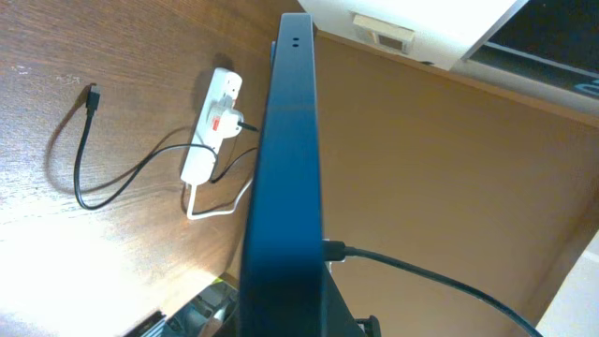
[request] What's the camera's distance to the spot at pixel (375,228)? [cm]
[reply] 83.7
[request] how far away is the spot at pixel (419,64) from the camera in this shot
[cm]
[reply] 76.9
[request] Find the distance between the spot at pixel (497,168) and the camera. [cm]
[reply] 73.2
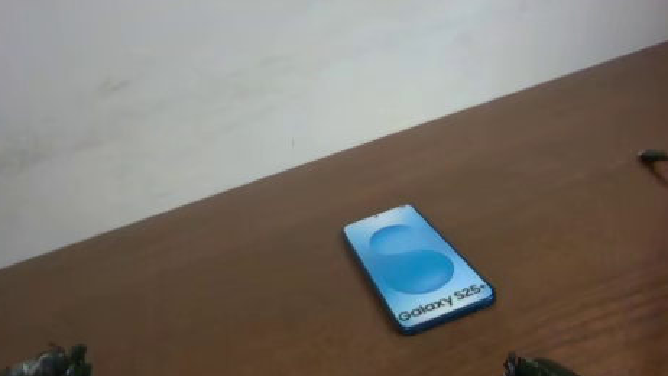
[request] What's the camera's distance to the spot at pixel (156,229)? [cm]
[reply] 57.4
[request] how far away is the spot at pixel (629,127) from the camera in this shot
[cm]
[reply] 53.7
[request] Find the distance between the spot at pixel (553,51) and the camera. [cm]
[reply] 70.6
